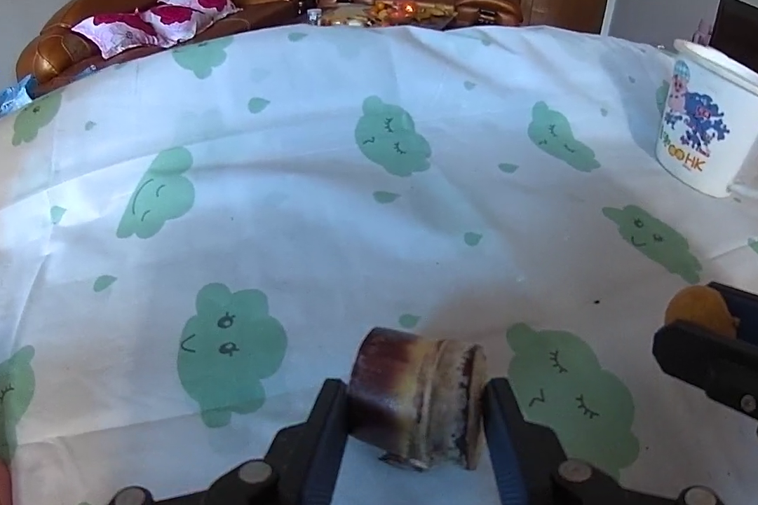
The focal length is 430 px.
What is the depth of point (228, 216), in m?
0.203
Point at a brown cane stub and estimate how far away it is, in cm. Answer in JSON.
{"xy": [420, 405], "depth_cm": 10.4}
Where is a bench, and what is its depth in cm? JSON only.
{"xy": [302, 195], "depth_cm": 21.3}
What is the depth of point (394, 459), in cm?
12.2
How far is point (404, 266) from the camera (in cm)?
18.5
